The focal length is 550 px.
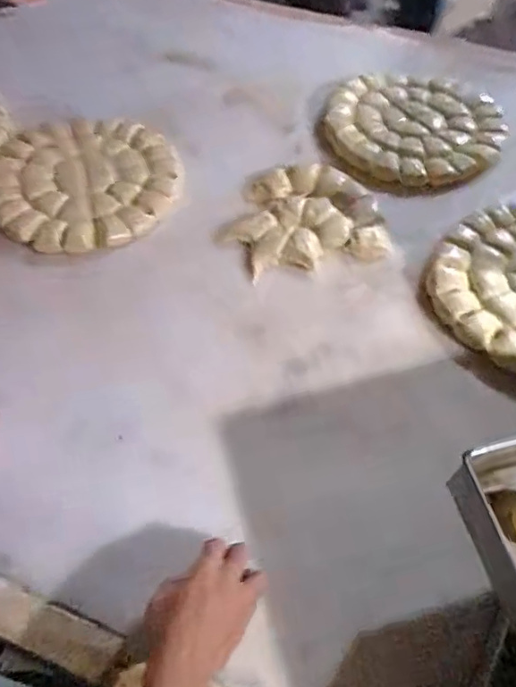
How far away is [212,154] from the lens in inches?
46.66

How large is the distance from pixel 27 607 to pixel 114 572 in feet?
0.274

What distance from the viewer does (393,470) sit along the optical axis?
615 millimetres

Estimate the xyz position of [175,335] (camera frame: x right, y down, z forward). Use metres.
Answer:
(-0.107, -0.010, 0.725)

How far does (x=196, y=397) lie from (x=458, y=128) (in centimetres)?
59.9

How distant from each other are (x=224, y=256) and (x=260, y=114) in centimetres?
47.9

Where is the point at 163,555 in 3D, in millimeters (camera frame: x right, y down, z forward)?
(-93, 209, 541)

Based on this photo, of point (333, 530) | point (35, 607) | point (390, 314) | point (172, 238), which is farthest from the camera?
point (172, 238)

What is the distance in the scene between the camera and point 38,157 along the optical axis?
2.808 ft

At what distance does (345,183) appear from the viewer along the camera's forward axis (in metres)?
0.822

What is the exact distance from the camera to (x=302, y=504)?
0.619m

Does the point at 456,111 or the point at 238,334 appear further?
the point at 456,111

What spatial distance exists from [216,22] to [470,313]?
0.887 metres

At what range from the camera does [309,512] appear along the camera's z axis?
0.615 m

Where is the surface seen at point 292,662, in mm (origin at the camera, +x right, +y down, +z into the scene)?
(32, 292, 493)

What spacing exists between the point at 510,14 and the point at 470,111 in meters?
1.813

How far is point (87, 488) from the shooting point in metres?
0.601

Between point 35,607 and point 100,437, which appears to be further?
point 100,437

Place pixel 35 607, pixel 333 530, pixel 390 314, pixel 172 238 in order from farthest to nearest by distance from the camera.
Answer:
pixel 172 238
pixel 390 314
pixel 333 530
pixel 35 607

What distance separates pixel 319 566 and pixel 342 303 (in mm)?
328

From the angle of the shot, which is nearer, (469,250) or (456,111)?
(469,250)

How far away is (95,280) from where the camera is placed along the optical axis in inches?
30.69

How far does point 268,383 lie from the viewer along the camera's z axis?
0.669 m
